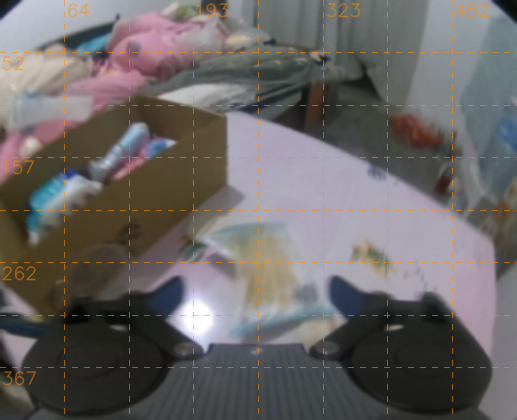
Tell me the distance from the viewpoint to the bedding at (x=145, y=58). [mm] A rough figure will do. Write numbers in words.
five hundred thirty-three millimetres
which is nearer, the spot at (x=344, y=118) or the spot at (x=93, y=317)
the spot at (x=93, y=317)
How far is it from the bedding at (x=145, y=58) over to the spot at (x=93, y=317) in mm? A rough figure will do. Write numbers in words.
seven hundred forty-six millimetres
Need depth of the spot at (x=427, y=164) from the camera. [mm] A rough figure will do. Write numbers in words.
one thousand three hundred eighty-five millimetres
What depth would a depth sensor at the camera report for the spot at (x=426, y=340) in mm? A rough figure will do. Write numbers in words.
fifty-one millimetres
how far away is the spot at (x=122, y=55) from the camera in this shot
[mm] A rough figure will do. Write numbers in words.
five hundred twenty-four millimetres
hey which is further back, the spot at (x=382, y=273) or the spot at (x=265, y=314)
the spot at (x=382, y=273)
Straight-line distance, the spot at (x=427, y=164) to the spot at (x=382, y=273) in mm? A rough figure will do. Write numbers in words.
one thousand six hundred twenty-five millimetres
